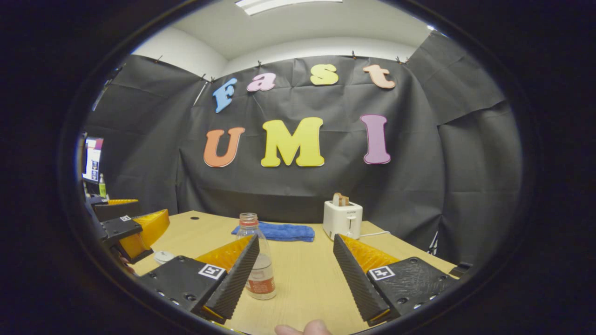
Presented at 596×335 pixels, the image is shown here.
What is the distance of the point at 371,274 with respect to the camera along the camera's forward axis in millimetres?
59

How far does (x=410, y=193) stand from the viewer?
619 millimetres

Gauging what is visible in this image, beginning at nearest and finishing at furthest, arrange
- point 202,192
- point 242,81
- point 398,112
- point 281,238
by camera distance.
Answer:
point 281,238 < point 398,112 < point 202,192 < point 242,81

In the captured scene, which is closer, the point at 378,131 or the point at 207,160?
the point at 378,131

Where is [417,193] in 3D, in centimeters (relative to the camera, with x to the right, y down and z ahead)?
(63.2, 13.5, 60.2)

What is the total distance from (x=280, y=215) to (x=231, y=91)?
1.257 m

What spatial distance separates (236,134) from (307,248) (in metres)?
0.888

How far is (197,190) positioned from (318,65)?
1.480 m

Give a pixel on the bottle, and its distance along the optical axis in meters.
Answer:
(261, 272), 0.198 meters

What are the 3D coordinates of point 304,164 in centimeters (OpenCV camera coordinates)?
(2.8, -4.5, 79.0)

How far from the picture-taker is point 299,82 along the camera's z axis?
93.0 cm

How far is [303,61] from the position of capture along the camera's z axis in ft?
3.233

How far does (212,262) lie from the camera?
0.075 metres

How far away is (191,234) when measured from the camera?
18.42 inches

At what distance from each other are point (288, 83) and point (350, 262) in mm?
1214

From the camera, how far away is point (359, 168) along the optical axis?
713mm

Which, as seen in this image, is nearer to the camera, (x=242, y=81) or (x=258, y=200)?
(x=258, y=200)

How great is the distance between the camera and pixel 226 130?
95.8cm

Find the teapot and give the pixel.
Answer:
(163, 256)
